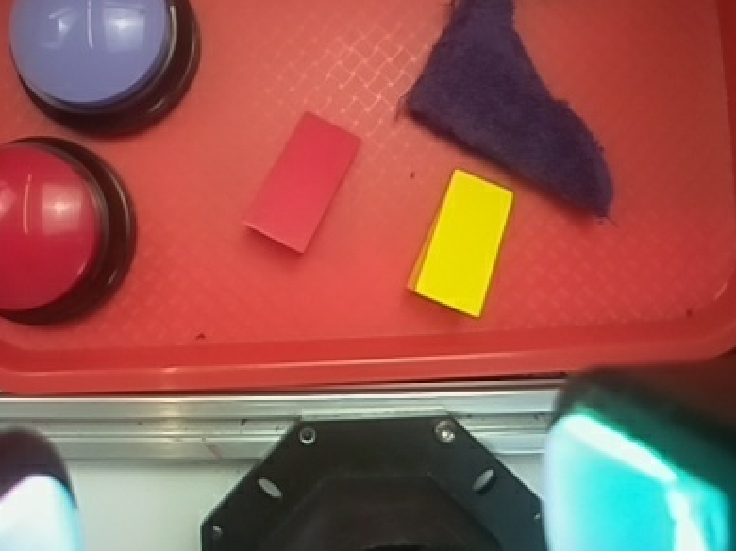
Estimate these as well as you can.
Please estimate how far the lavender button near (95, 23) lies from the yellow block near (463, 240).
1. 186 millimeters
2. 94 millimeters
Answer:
1. 186 millimeters
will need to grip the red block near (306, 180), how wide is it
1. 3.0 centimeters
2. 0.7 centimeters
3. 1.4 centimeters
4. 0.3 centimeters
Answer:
1. 3.0 centimeters
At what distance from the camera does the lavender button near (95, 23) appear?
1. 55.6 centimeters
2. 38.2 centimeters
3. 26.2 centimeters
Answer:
3. 26.2 centimeters
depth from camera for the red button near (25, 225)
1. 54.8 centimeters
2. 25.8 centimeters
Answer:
2. 25.8 centimeters
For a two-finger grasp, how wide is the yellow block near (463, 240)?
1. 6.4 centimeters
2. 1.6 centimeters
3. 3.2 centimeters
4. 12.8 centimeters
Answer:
3. 3.2 centimeters
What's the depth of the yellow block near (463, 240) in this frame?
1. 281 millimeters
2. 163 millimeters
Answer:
1. 281 millimeters
